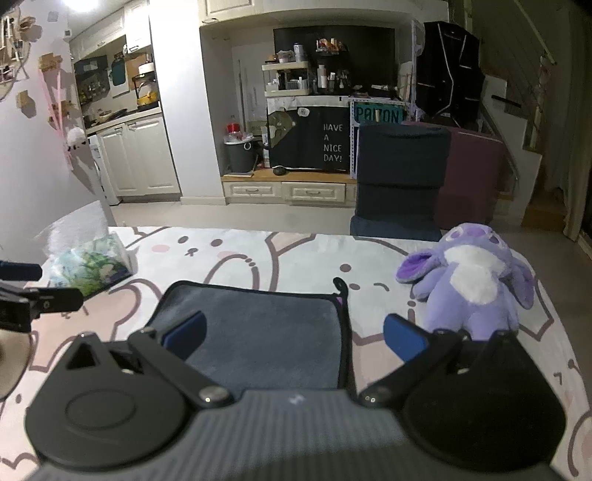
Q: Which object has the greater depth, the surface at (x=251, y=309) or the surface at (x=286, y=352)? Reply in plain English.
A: Seen from the camera, of the surface at (x=251, y=309) and the surface at (x=286, y=352) the further one is the surface at (x=251, y=309).
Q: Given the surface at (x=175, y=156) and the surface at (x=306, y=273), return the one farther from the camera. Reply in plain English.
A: Out of the surface at (x=175, y=156) and the surface at (x=306, y=273), the one further from the camera is the surface at (x=175, y=156).
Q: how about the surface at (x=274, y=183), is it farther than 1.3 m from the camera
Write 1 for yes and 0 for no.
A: 1
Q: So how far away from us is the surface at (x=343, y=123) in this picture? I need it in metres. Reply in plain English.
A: Relative to the camera, the surface at (x=343, y=123) sits at a depth of 1.77 m.
